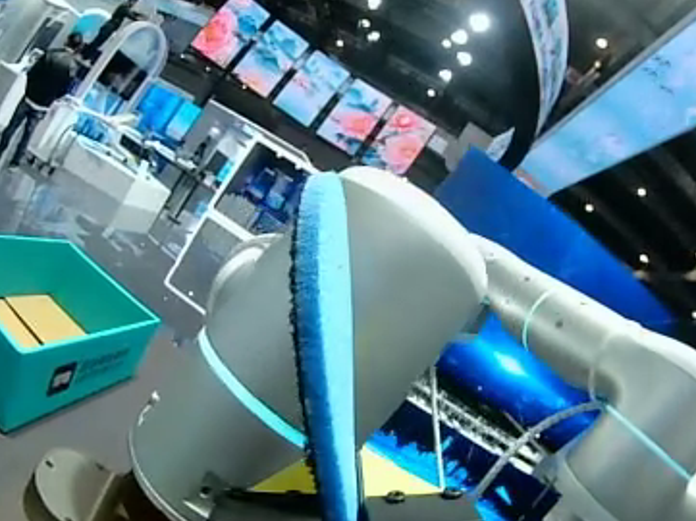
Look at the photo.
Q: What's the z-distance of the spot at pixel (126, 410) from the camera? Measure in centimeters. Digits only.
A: 61.1
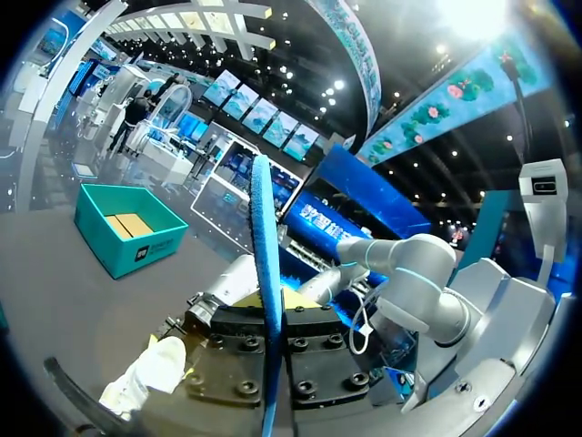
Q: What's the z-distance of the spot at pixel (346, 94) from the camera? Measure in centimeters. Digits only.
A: 405.6
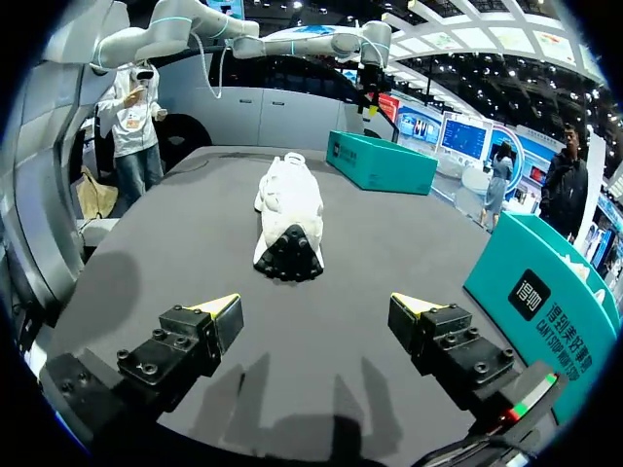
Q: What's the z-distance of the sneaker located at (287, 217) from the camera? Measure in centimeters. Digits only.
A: 21.9
